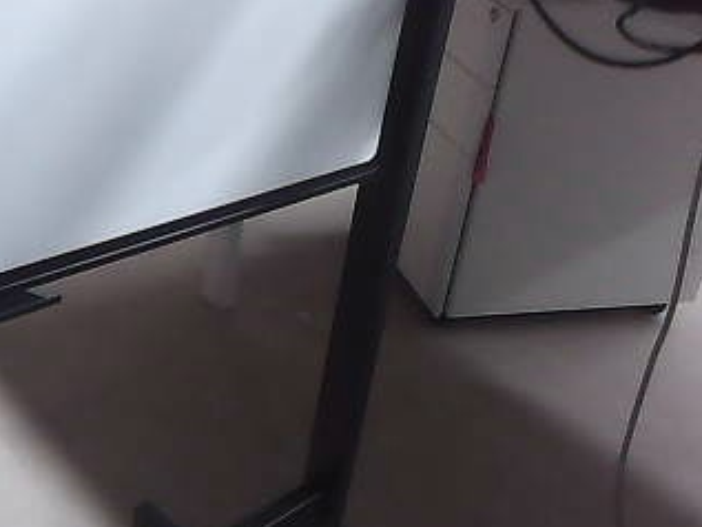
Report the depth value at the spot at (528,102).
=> 1.781 m
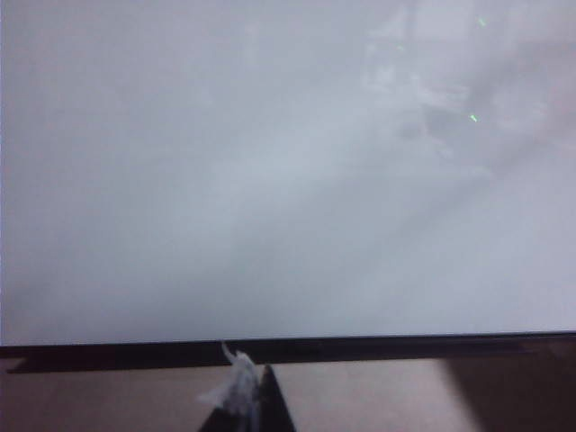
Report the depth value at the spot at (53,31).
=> 0.317 m
